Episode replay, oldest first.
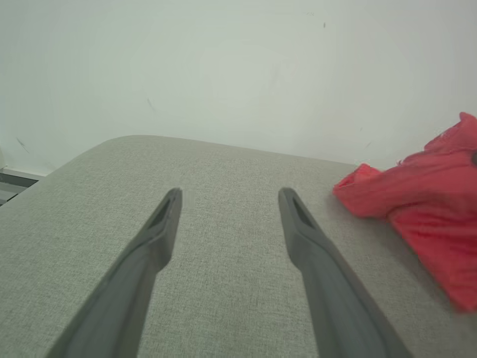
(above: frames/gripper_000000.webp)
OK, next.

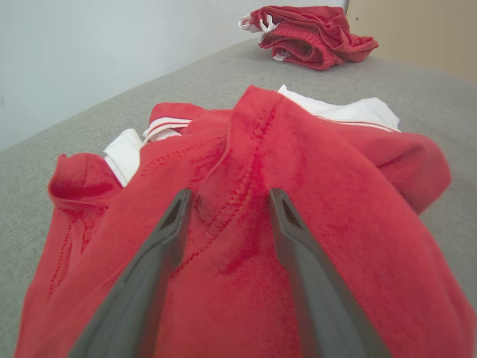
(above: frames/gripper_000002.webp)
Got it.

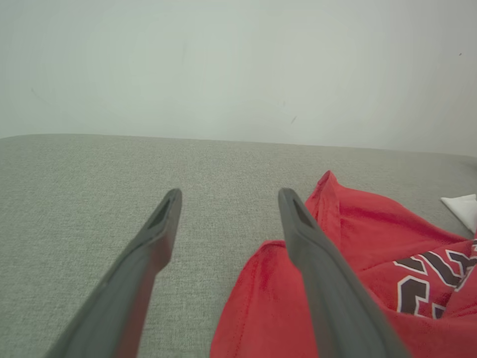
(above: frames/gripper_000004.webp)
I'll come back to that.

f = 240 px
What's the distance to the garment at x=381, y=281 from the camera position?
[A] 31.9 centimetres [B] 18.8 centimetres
B
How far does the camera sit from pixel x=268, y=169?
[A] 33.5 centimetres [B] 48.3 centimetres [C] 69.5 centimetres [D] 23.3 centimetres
A
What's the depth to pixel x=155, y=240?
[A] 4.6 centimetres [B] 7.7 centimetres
B
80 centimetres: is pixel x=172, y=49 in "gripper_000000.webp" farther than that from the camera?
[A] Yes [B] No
B
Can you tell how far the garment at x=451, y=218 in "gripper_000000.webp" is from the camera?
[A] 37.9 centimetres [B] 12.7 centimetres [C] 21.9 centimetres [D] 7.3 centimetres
C
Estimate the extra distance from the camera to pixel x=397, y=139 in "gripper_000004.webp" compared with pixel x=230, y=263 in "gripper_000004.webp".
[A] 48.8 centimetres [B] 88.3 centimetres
A
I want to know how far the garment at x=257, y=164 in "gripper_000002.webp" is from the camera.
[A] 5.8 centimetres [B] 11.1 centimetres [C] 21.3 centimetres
B
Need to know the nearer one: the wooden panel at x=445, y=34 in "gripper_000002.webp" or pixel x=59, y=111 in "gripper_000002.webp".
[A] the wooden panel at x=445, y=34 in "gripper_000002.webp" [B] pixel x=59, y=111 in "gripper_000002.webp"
B
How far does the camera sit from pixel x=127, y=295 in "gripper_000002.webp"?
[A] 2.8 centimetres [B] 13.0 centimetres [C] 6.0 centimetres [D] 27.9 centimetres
C
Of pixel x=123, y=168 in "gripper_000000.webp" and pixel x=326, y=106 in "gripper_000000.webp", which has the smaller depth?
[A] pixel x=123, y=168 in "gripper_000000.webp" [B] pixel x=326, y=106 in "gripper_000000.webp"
A
